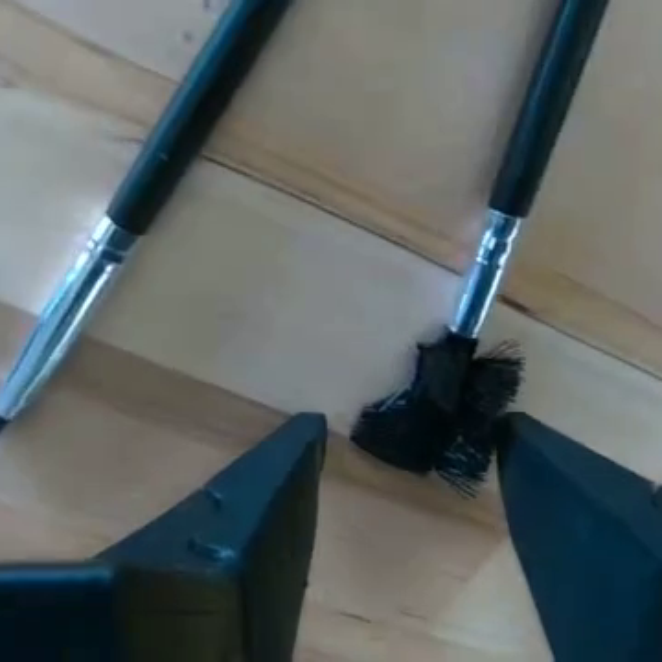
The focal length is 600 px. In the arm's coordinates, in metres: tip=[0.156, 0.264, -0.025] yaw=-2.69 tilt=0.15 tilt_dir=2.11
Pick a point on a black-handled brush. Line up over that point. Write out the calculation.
Black-handled brush: pixel (420, 429)
Spot straight below the gripper: (418, 433)
Offset right in the picture ≈ -0.001 m
Offset up in the picture ≈ 0.008 m
Picture right, in the arm's axes = (cos(yaw), sin(yaw)) = (cos(-2.69), sin(-2.69)) = (-0.900, -0.436)
Picture up, in the arm's axes = (-sin(yaw), cos(yaw)) = (0.436, -0.900)
Move = offset right × picture right + offset up × picture up = -0.001 × (-0.900, -0.436) + 0.008 × (0.436, -0.900) = (0.004, -0.007) m
Target = tip + move = (0.156, 0.264) + (0.004, -0.007) = (0.160, 0.257) m
Distance to move = √(0.004² + (-0.007)²) = 0.008 m
Already lined up (within 0.02 m)? 0.008 < 0.02, so yes
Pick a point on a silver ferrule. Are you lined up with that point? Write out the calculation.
Silver ferrule: pixel (482, 284)
Spot straight below the gripper: (418, 433)
Offset right in the picture ≈ 0.007 m
Offset up in the picture ≈ 0.033 m
Picture right, in the arm's axes = (cos(yaw), sin(yaw)) = (cos(-2.69), sin(-2.69)) = (-0.900, -0.436)
Picture up, in the arm's axes = (-sin(yaw), cos(yaw)) = (0.436, -0.900)
Move = offset right × picture right + offset up × picture up = 0.007 × (-0.900, -0.436) + 0.033 × (0.436, -0.900) = (0.008, -0.033) m
Target = tip + move = (0.156, 0.264) + (0.008, -0.033) = (0.164, 0.231) m
Distance to move = √(0.008² + (-0.033)²) = 0.034 m
Lined up (within 0.02 m)? 0.034 ≥ 0.02, so no
